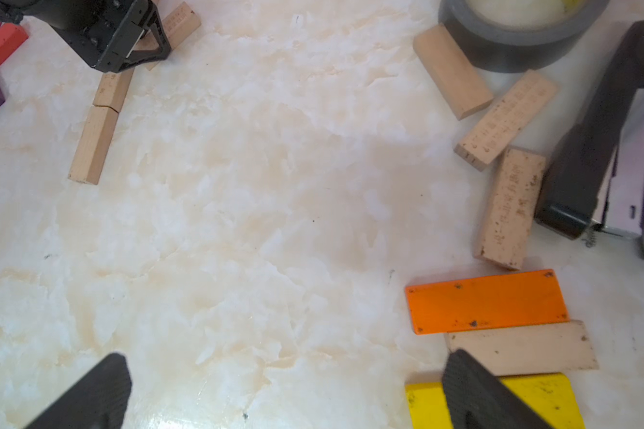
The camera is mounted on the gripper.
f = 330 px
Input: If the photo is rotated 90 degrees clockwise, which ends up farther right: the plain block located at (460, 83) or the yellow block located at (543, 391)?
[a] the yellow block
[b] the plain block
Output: [b] the plain block
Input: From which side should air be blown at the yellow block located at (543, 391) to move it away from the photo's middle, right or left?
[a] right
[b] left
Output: [b] left
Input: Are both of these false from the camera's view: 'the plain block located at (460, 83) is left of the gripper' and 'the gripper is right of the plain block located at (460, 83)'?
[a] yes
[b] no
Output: [a] yes
